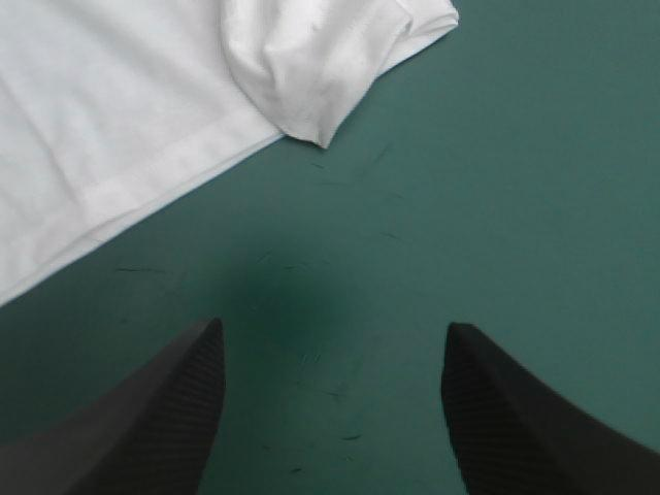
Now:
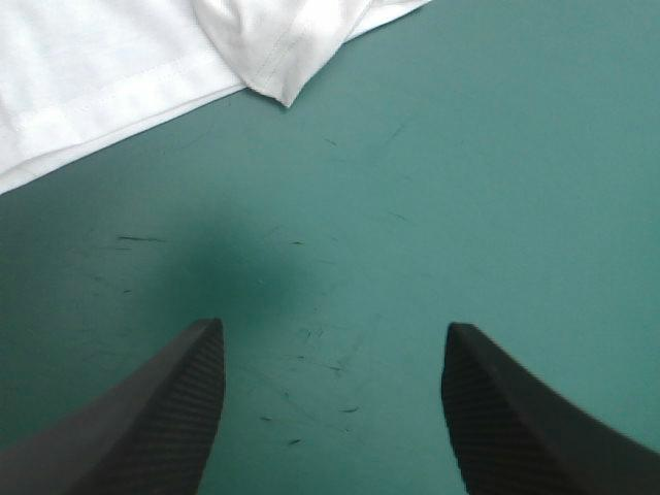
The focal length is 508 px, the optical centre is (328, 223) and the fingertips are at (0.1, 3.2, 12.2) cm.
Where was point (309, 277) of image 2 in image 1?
[311, 303]
